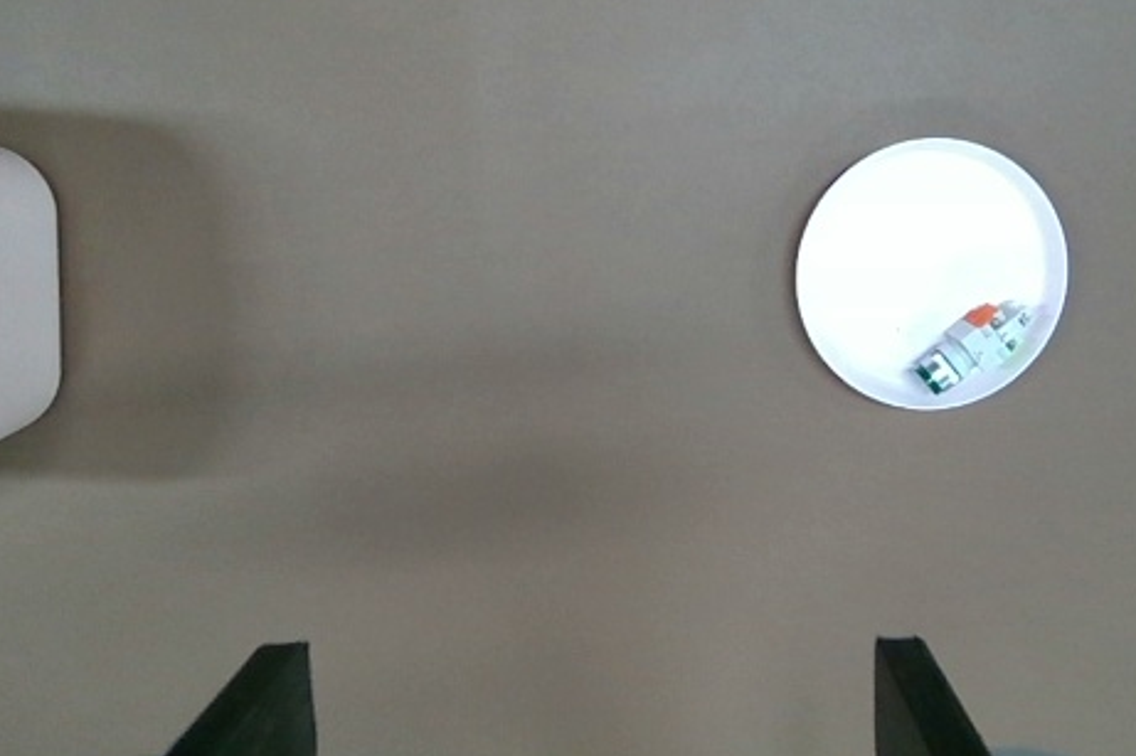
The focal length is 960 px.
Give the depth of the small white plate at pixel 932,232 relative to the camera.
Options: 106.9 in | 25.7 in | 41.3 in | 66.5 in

25.7 in

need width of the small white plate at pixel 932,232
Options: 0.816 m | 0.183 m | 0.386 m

0.183 m

